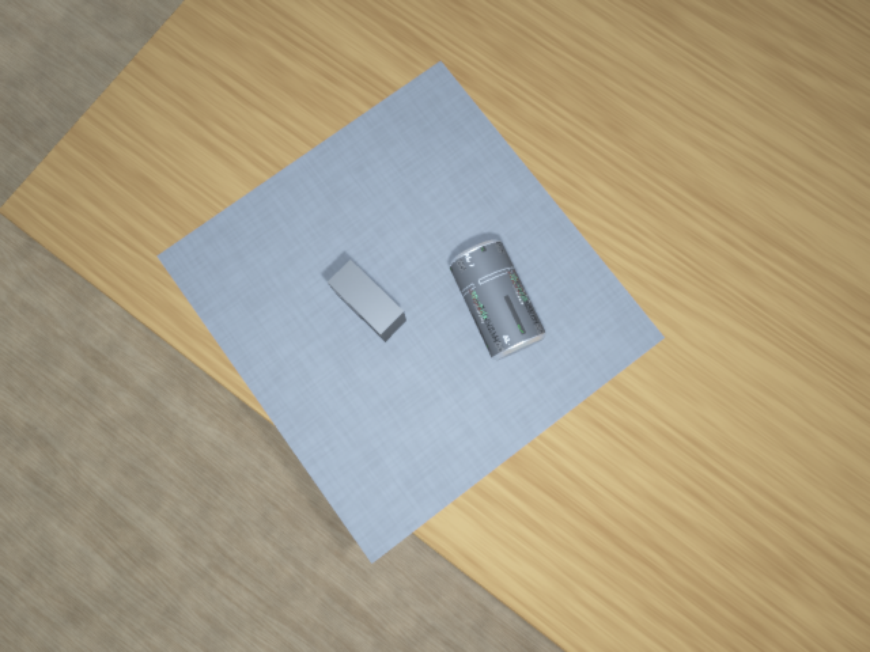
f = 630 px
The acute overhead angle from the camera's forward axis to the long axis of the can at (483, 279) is 25 degrees.
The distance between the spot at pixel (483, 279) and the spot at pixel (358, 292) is 13.5 cm.
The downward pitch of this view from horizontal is 81 degrees.
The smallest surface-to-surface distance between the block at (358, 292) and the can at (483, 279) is 6.8 cm.
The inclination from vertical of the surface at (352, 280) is 90 degrees.
